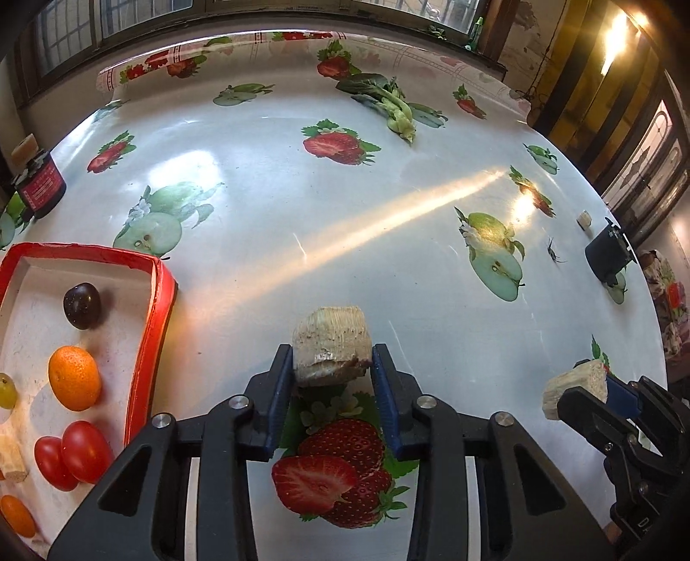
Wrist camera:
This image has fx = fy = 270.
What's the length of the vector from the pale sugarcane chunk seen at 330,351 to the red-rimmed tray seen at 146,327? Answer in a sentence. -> I'd say 8.3 centimetres.
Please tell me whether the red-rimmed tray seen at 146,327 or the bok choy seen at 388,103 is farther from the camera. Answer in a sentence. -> I think the bok choy.
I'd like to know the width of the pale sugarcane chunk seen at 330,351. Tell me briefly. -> Best guess: 3.3 centimetres.
